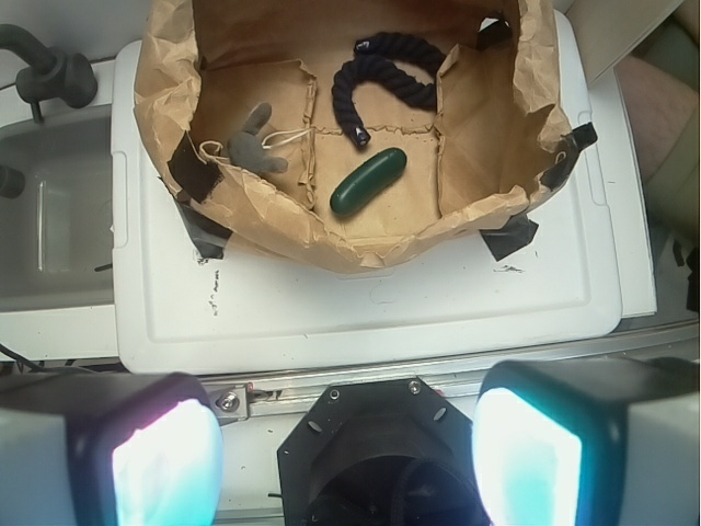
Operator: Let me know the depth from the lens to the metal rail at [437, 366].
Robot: approx. 29.7 cm
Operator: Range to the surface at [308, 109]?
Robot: approx. 29.6 cm
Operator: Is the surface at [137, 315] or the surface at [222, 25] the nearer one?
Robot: the surface at [222, 25]
